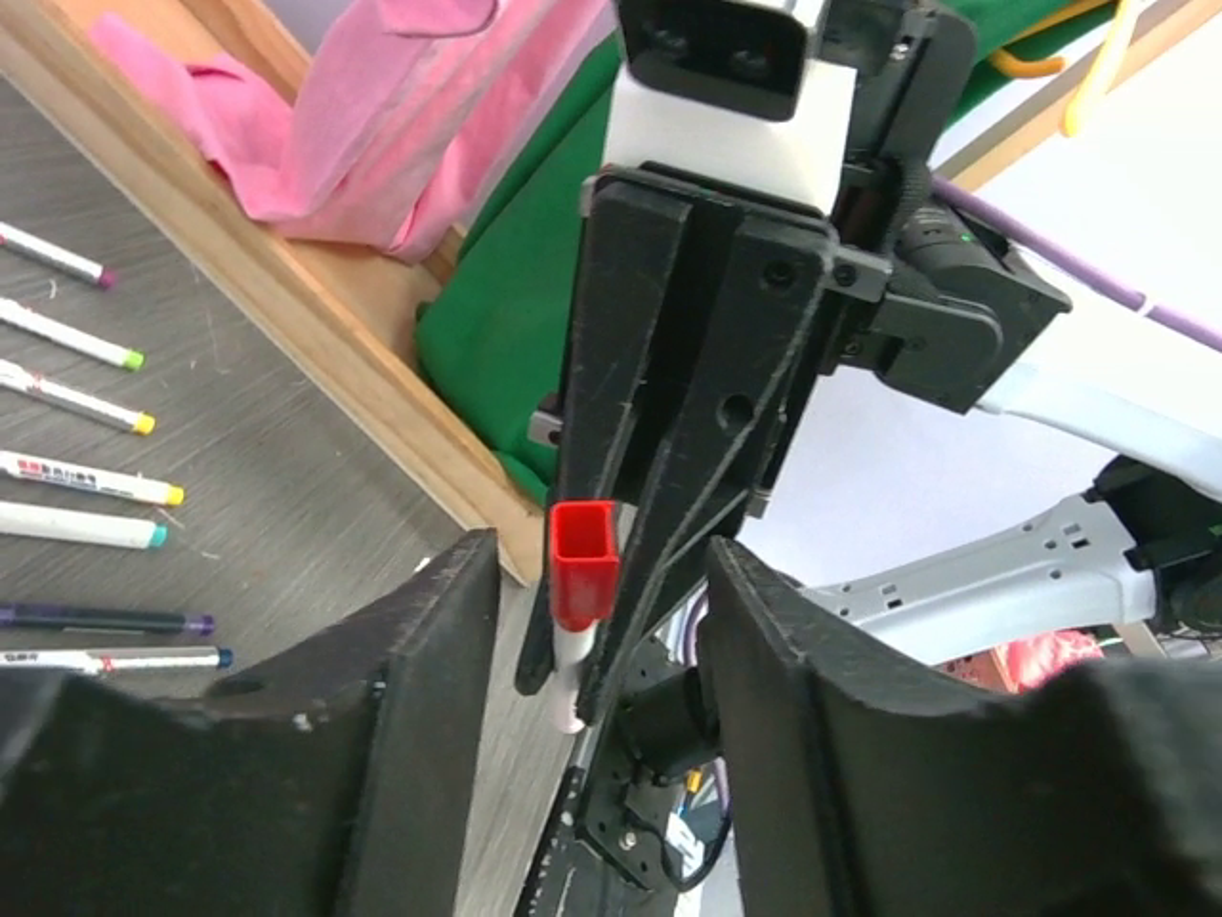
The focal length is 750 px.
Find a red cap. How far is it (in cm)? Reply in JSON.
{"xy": [583, 553], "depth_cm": 13.9}
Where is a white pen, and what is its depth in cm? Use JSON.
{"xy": [20, 239], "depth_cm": 37.0}
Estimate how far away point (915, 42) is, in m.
0.215
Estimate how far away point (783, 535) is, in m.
0.819
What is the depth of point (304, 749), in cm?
5.4
